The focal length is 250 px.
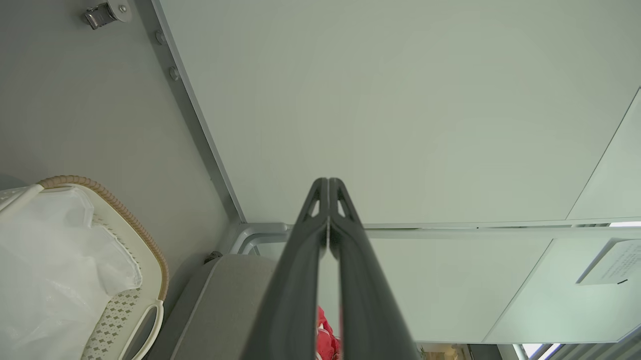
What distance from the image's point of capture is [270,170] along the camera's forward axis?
0.85 m

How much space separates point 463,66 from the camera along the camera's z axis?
603 millimetres

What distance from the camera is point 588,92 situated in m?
0.60

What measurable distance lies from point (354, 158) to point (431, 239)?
1.578 feet

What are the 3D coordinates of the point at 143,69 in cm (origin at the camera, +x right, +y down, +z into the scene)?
(-48.9, -32.5, 64.6)

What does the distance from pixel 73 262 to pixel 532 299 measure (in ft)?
5.48

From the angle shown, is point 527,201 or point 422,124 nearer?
point 422,124

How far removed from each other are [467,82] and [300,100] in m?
0.45

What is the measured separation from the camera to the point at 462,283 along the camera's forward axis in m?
1.11

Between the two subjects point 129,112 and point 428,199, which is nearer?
point 129,112

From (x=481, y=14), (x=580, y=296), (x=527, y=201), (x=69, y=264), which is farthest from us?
(x=580, y=296)

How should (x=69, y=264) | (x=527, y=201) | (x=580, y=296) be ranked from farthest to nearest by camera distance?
(x=580, y=296) > (x=527, y=201) > (x=69, y=264)

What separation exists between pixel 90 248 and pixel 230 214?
622 millimetres

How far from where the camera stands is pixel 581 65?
1.848ft

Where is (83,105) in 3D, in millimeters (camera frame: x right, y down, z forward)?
(-503, -173, 484)

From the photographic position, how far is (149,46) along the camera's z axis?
2.190 ft

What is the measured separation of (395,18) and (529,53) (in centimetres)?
33.7

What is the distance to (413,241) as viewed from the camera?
3.259ft

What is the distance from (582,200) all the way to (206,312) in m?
1.24

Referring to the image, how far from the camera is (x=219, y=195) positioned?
3.223 ft

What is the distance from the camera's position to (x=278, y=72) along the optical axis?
660 millimetres

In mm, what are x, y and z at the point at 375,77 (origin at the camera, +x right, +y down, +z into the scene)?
(142, -296, 647)

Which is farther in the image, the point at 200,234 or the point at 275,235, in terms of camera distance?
the point at 275,235
